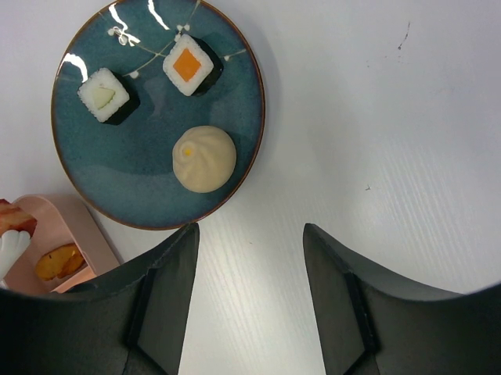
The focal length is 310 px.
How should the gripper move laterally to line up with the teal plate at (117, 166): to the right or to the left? left
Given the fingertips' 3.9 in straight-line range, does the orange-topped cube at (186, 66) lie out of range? yep
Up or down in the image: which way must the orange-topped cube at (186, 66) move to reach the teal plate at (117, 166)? down
